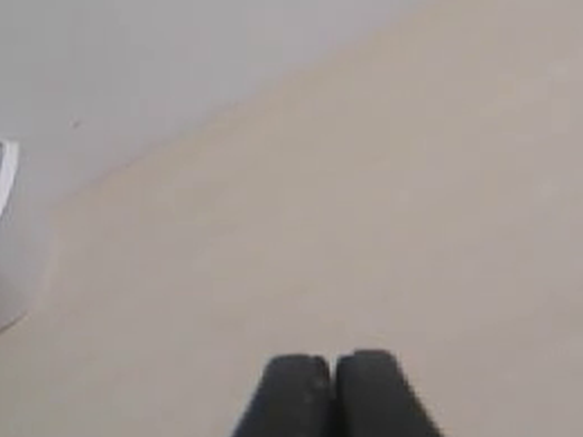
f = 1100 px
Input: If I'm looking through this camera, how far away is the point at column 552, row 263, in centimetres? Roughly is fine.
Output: 45
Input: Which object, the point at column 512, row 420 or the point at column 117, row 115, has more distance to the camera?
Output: point at column 117, row 115
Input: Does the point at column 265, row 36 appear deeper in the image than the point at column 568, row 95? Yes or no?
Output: yes
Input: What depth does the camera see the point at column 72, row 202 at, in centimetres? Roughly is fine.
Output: 74
